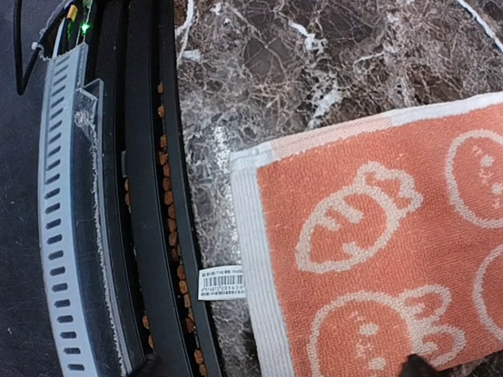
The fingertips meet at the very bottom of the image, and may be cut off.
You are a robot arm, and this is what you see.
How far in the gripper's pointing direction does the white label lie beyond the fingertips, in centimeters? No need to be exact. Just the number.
6
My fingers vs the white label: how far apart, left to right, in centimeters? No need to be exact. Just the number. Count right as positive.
-3
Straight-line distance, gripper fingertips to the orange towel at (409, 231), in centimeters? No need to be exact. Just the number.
8
